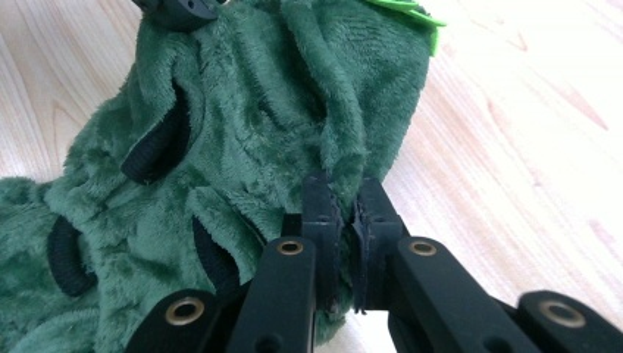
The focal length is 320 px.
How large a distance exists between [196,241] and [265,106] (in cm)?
5.8

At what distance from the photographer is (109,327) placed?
12.4cm

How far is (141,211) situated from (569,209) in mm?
233

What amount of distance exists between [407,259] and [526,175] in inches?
6.61

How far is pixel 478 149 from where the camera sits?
0.20 meters

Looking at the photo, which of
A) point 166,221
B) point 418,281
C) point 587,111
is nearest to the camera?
point 418,281

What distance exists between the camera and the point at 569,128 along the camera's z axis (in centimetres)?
20.2

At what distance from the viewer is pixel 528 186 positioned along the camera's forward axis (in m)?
0.19

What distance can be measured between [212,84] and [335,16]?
0.05 m

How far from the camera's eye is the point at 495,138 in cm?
19.9

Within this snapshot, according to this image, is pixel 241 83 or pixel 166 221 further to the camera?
pixel 166 221

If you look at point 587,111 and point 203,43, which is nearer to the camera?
point 203,43

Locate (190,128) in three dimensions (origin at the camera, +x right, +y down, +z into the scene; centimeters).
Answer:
(-5.1, -2.0, 13.6)

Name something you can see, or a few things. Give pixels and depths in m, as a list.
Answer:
- green tag [423, 16]: 0.115 m
- fleece garment [243, 125]: 0.114 m

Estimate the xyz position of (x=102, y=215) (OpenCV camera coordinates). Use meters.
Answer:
(-0.097, 0.018, 0.147)

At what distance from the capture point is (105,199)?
14.8 cm

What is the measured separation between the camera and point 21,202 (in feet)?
0.57

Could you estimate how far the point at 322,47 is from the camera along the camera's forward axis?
106mm
